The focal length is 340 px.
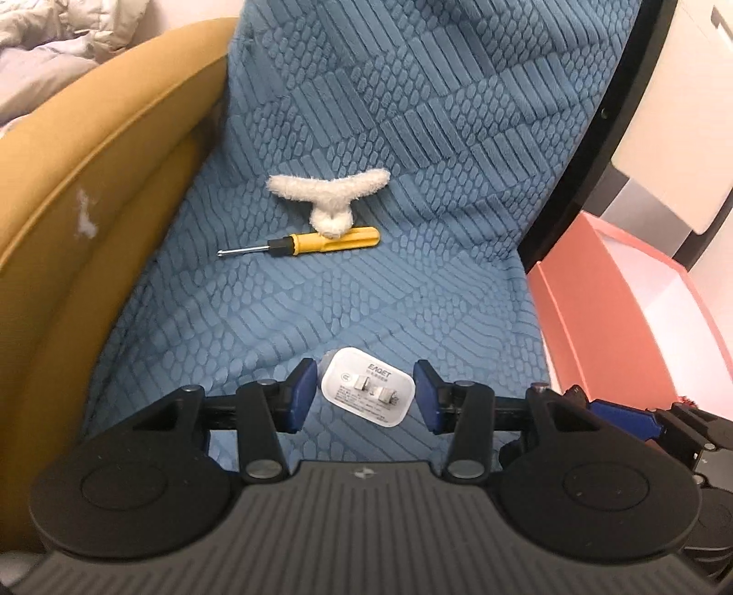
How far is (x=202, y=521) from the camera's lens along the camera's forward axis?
0.140 ft

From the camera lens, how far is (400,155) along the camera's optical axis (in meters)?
0.32

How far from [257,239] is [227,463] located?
207 millimetres

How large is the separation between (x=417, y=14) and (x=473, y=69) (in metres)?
0.07

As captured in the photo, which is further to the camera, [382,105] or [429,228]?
[429,228]

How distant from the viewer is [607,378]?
249 millimetres

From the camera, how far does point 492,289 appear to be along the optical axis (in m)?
0.37

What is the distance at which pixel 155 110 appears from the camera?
167mm

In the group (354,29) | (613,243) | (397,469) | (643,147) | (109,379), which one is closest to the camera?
(397,469)

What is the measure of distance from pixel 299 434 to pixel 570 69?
0.39 m

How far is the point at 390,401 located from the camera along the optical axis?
0.14m

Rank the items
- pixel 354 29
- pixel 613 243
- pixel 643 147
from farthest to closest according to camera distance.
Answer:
1. pixel 613 243
2. pixel 643 147
3. pixel 354 29

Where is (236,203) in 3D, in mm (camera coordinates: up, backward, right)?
(81, -302, -122)

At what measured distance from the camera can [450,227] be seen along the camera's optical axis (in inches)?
14.43

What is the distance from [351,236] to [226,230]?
121mm

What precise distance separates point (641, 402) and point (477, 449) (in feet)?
0.83

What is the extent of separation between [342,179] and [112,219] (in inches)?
8.75

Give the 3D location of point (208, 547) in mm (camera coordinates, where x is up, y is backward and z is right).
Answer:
(-40, -38, -25)

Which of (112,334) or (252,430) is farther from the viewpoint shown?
(112,334)

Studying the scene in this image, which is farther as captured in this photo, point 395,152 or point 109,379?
point 395,152

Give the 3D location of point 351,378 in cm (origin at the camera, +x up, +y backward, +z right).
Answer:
(-3.7, -14.1, -0.6)

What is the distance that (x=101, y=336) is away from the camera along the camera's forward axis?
7.17 inches

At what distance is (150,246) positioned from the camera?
232mm
